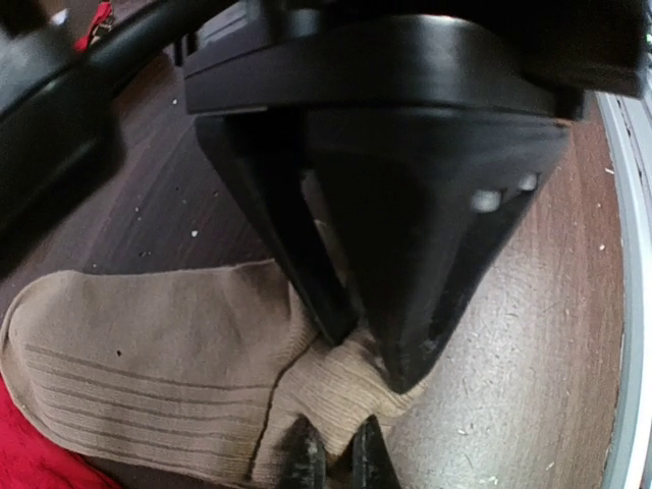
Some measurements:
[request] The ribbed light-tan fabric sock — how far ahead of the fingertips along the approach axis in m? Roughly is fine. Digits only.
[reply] 0.02
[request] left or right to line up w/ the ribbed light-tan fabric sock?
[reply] left
